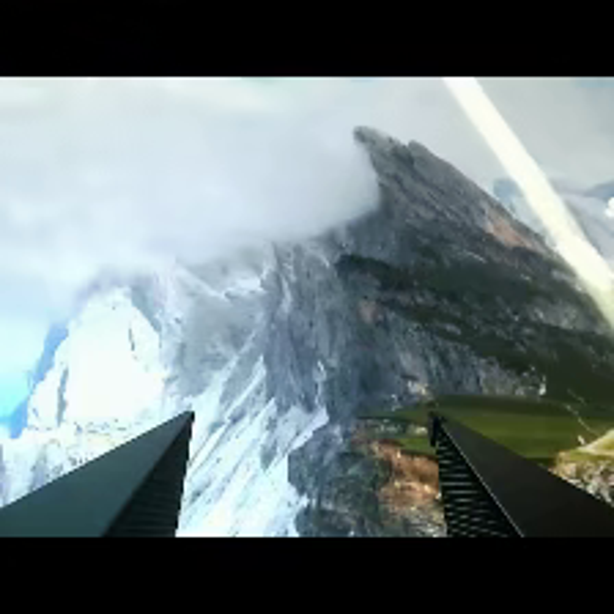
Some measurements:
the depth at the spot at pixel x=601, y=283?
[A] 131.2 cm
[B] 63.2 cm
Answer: [B]
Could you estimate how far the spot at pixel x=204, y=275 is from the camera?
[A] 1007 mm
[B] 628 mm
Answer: [B]
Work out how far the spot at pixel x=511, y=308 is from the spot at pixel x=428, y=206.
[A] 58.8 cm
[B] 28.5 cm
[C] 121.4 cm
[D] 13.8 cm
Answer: [D]
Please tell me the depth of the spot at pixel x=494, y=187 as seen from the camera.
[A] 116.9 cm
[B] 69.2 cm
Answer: [B]
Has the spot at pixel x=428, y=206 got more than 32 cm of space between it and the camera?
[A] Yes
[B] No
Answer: [A]
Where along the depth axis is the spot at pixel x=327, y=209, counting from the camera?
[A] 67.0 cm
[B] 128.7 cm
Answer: [A]
